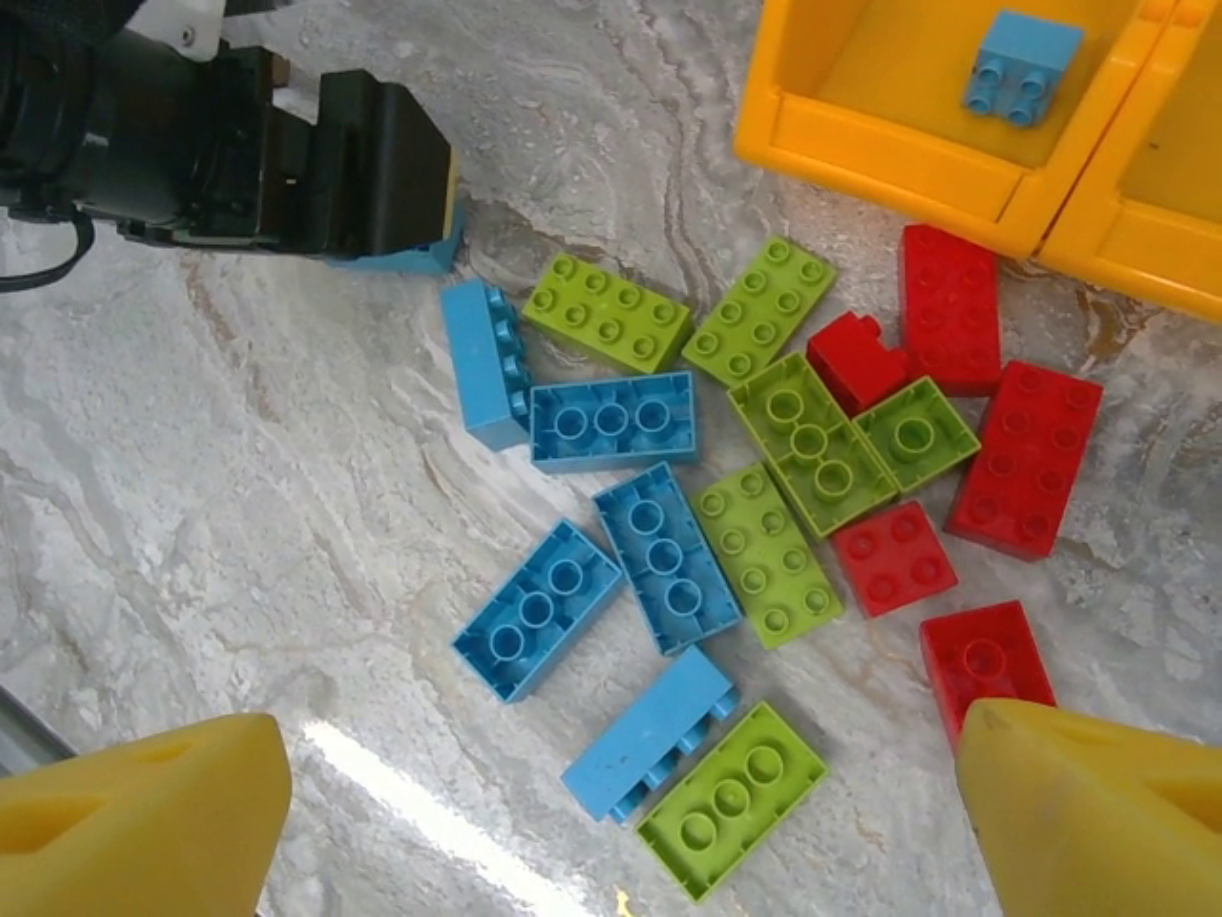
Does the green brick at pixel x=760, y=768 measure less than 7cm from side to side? Yes
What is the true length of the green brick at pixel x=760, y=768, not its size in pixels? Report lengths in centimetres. Around 6.3cm
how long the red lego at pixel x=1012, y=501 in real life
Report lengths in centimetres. Around 6.5cm
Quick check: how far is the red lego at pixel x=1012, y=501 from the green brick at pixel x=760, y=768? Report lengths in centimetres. Around 12.6cm
